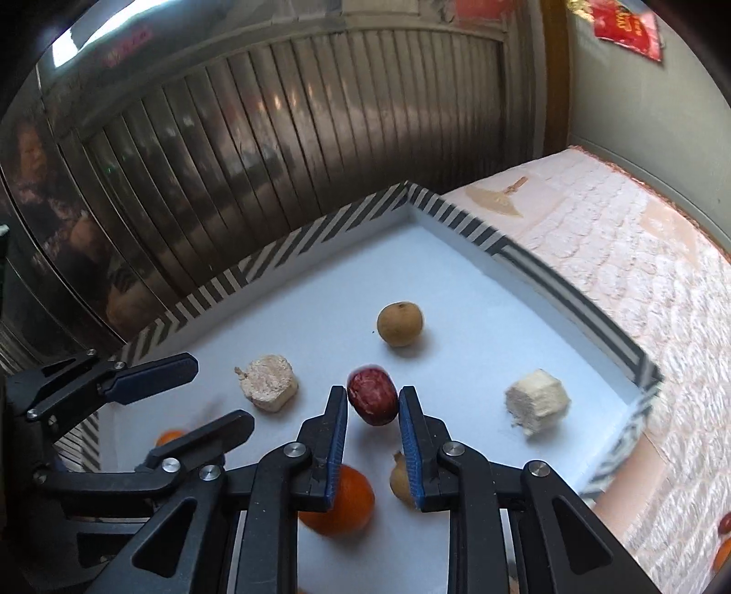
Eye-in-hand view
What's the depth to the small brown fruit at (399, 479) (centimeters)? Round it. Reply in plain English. The small brown fruit at (399, 479) sits about 10 centimeters away.
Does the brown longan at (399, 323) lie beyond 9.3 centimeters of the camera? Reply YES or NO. YES
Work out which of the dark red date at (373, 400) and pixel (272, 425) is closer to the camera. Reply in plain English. I'd say the dark red date at (373, 400).
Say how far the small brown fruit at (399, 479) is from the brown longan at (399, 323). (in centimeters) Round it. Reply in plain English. Roughly 8 centimeters.
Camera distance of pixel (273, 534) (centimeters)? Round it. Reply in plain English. Estimated at 5 centimeters.
